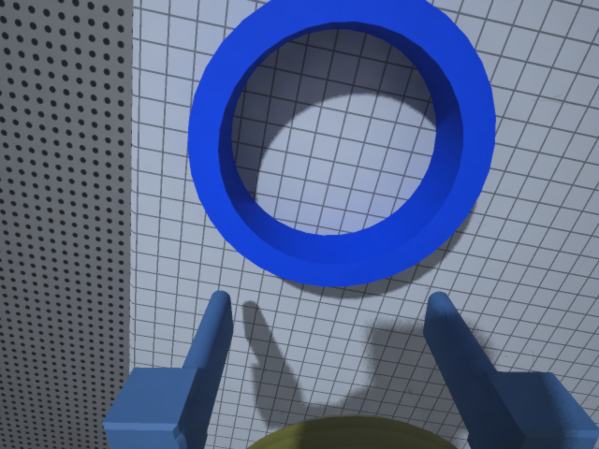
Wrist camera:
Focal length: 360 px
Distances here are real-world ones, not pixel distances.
(1) Say how far the spot at pixel (476, 207) is from the spot at pixel (263, 371). Roughly is fine. Write numbers in words.
Solution: Five inches
(2) Say which is more distant from the camera: the spot at pixel (479, 247) or the spot at pixel (254, 109).
Solution: The spot at pixel (479, 247)
(3) What distance separates the spot at pixel (58, 345) from the camera? Roughly is fine. Write numbers in words.
Solution: Forty-eight inches
(4) How far back from the lens is the spot at pixel (95, 99)? Roughly is fine. Write numbers in words.
Solution: Thirty-five inches
(5) need distance the spot at pixel (254, 109) to the spot at pixel (95, 99)
Roughly is fine. Write numbers in words.
Solution: Thirty-seven inches
(6) Which lies at a shorter distance from the camera: the spot at pixel (476, 207) or the spot at pixel (263, 371)?
Solution: The spot at pixel (476, 207)
(7) The spot at pixel (58, 345) and the spot at pixel (479, 247): distance? Roughly is fine. Write numbers in words.
Solution: Fifty-eight inches
